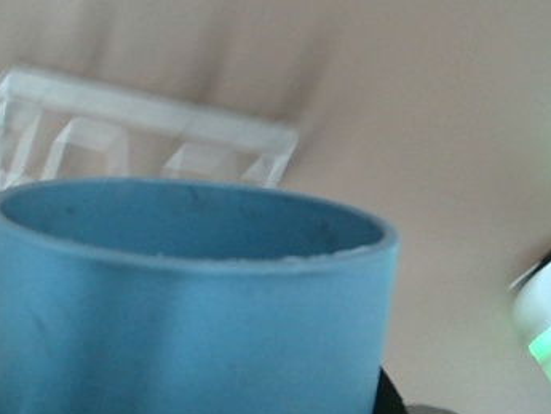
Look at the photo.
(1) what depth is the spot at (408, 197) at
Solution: 561 millimeters
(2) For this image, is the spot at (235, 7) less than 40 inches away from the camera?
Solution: yes
